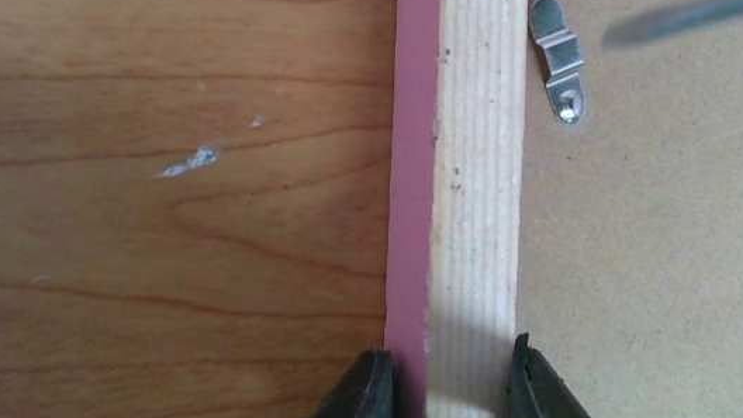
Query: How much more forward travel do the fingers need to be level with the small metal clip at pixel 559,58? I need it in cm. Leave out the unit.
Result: 3.4
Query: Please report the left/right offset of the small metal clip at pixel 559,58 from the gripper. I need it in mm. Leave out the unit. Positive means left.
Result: -21
